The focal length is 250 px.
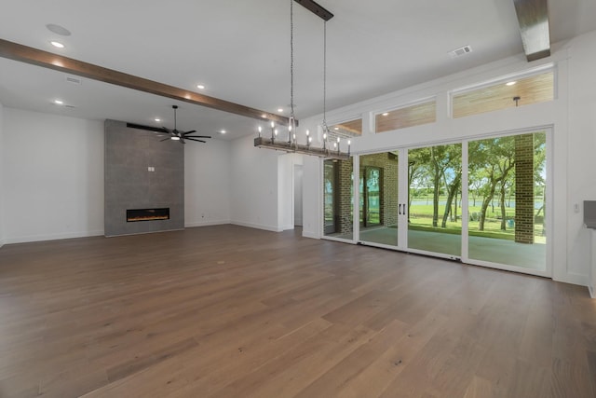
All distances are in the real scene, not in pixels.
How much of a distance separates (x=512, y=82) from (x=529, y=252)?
301 cm

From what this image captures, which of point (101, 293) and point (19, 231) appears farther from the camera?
point (19, 231)

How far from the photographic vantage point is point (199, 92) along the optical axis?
5.85 metres

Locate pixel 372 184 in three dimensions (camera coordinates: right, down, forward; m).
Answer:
(1.93, -0.39, 6.63)

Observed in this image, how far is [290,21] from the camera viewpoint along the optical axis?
3.44 m

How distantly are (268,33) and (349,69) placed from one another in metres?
1.76

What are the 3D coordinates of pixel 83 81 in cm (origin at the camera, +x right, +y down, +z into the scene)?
(-427, -234, 506)

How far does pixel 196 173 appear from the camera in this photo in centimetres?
1010

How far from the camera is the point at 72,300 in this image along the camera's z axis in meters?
3.20

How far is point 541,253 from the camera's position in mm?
4312

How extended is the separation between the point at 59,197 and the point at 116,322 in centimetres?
705

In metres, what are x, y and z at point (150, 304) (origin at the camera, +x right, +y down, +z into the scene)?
(-1.80, 1.29, 3.10)

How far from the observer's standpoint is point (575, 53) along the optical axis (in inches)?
148

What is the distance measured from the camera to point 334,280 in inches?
155

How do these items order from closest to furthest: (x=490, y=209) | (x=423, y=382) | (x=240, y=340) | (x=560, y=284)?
(x=423, y=382) < (x=240, y=340) < (x=560, y=284) < (x=490, y=209)

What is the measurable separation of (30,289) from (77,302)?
3.49 feet

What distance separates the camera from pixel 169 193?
9.03 meters

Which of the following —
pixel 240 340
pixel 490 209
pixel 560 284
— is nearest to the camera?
pixel 240 340

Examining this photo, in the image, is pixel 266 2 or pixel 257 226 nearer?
pixel 266 2

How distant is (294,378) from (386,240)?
5137 mm

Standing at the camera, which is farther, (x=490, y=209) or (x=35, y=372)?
(x=490, y=209)

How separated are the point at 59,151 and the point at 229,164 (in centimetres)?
535

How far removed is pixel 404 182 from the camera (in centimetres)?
572
